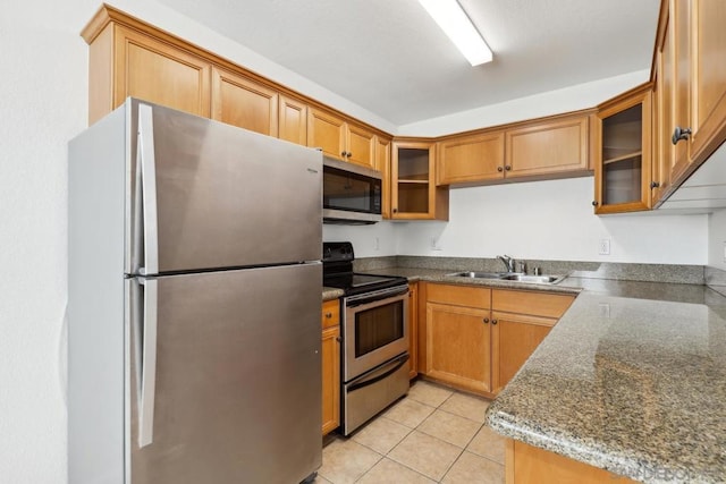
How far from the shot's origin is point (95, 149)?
1.25 m

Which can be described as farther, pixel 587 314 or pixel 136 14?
pixel 136 14

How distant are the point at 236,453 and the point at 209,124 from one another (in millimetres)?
1265

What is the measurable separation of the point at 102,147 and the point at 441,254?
2.76 m

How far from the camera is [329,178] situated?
217 centimetres

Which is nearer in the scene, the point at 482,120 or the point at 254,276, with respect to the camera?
the point at 254,276

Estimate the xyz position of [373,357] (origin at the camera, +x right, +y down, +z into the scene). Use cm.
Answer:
(7, 75, 224)

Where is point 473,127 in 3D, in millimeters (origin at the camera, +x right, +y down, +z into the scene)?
(1011, -1047, 3150)

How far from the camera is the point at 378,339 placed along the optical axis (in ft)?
7.61

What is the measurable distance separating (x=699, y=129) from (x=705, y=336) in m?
0.67

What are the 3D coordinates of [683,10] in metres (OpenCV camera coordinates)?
(0.85, -0.61, 0.91)

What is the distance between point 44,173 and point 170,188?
733mm

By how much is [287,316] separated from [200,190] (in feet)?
2.13

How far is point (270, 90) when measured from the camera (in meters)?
1.96

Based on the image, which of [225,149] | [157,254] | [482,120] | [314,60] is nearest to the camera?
[157,254]

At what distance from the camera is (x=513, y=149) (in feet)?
8.88

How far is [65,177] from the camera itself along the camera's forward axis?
1.47m

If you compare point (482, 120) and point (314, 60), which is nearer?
point (314, 60)

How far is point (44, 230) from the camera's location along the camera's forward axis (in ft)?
4.66

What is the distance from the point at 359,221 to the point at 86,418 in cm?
194

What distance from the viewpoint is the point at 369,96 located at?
2914 mm

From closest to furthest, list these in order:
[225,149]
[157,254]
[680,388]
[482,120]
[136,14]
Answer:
[680,388]
[157,254]
[225,149]
[136,14]
[482,120]

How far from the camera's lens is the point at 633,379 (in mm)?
708
